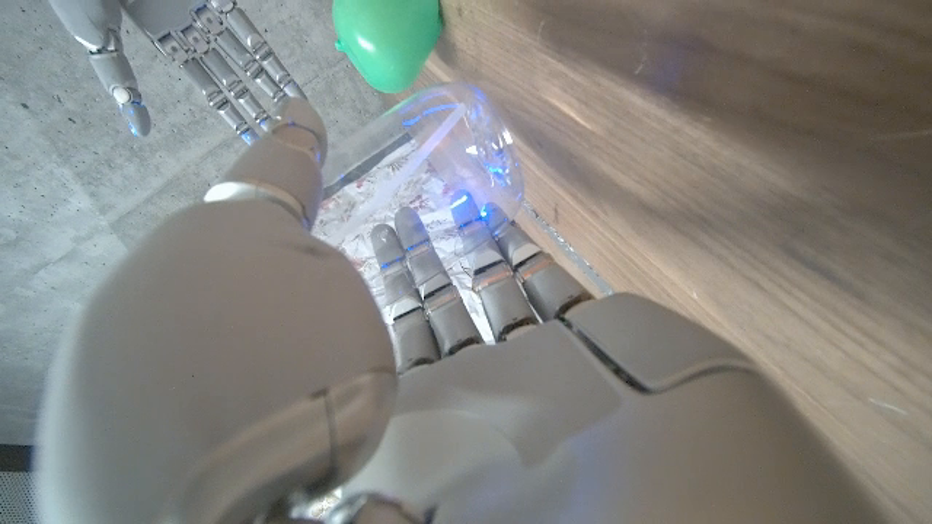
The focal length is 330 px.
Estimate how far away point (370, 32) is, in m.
0.22
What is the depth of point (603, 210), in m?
0.19
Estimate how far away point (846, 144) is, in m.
0.08
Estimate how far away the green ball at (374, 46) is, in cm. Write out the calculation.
Physical size ≈ 7.0 cm
Edge pixels: (337, 46), (433, 46)
Size in pixels = 433 − 337 = 96 px
Distance from the camera = focal length × physical size / size in pixels = 330 × 7.0 / 96 = 24.1 cm
